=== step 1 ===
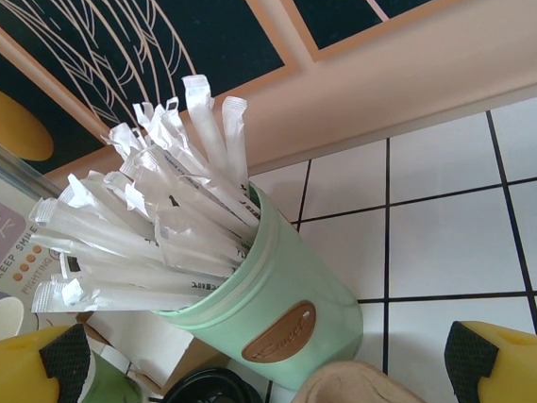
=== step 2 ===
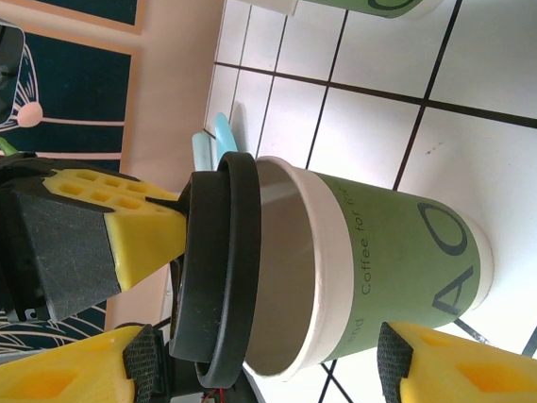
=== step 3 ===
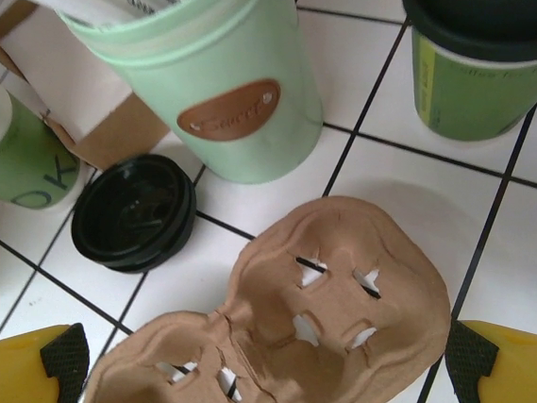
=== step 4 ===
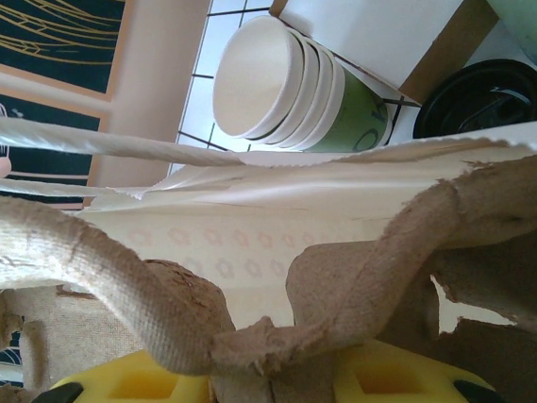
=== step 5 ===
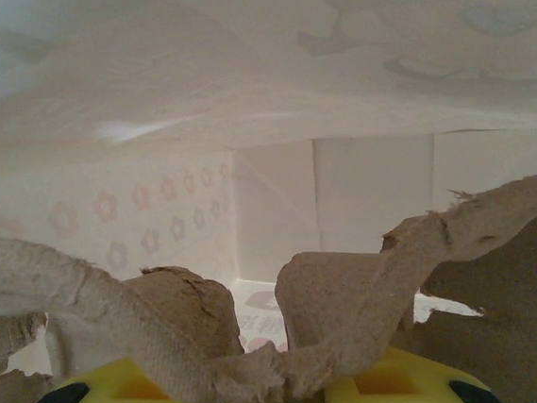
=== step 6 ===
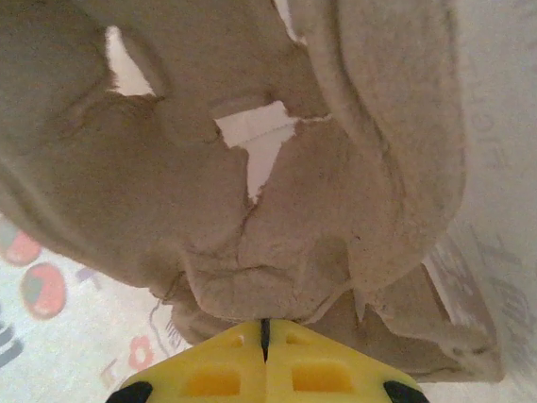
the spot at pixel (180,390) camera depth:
0.06 m.
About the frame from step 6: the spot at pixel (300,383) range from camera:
0.07 m.
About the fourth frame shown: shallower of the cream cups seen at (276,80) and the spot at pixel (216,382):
The spot at pixel (216,382).
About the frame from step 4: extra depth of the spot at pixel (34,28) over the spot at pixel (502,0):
0.34 m.
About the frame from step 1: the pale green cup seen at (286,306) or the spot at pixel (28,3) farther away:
The spot at pixel (28,3).
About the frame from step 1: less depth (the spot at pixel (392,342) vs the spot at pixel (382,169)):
The spot at pixel (392,342).
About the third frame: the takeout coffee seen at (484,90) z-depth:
0.18 m.
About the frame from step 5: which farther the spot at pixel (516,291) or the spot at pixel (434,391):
The spot at pixel (516,291).
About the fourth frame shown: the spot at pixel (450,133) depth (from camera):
0.30 m.
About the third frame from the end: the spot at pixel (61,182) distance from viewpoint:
0.63 m.
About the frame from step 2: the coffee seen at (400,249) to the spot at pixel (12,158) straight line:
0.18 m.
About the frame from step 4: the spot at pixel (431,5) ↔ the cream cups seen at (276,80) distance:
0.14 m.
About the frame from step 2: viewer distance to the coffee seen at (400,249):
0.14 m.
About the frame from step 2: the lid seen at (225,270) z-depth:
0.11 m.
